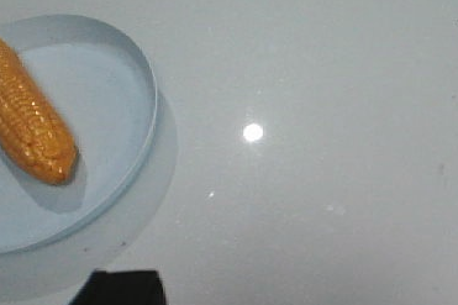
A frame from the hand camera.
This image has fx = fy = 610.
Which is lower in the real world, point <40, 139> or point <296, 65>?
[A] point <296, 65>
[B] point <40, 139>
[A] point <296, 65>
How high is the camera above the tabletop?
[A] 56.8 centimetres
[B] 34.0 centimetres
[B] 34.0 centimetres
